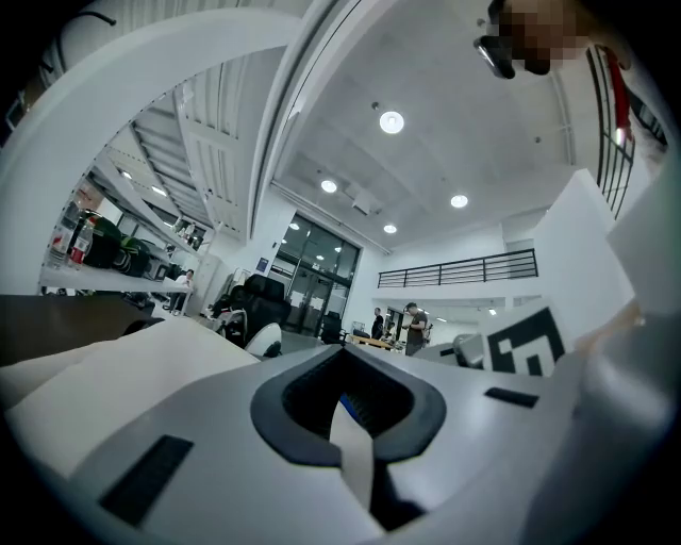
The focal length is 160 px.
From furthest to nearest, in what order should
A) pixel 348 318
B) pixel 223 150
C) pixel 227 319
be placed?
pixel 348 318, pixel 223 150, pixel 227 319

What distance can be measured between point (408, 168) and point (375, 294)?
515.5 cm

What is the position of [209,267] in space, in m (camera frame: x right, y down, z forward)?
(-3.871, 0.005, 3.962)

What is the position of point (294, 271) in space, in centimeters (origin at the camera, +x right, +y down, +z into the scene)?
(-174.1, 16.5, 589.9)

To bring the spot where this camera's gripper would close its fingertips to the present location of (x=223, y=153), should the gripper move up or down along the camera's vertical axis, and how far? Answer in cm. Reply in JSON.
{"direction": "up", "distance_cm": 178.1}

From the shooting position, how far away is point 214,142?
1366 millimetres

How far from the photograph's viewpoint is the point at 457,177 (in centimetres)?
399.4

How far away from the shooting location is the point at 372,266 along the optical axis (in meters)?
7.404

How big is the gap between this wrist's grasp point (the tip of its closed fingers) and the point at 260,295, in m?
1.328

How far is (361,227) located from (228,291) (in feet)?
19.495

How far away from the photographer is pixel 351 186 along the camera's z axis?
5.577 meters

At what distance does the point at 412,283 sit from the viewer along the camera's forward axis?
233.01 inches

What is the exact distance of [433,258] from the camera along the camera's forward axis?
18.656 feet

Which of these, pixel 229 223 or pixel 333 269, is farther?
pixel 333 269

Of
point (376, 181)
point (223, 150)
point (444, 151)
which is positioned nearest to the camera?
point (223, 150)

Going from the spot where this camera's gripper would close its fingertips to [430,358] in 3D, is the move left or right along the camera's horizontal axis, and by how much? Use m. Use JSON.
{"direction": "right", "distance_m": 0.091}

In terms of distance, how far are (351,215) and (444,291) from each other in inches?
186.26

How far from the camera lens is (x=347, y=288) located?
6938mm

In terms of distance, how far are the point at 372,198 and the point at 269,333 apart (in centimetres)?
615.2

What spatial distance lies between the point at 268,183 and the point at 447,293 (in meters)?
7.164

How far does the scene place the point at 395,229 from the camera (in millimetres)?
6623

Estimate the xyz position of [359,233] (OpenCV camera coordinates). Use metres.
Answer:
(0.808, -1.478, 6.856)

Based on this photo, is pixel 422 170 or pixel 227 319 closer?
pixel 227 319

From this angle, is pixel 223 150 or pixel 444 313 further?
pixel 444 313

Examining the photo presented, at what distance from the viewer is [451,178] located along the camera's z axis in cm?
410.4

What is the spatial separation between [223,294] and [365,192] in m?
5.758

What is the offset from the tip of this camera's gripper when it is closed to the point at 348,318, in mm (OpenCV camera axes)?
(312, 2009, 6158)
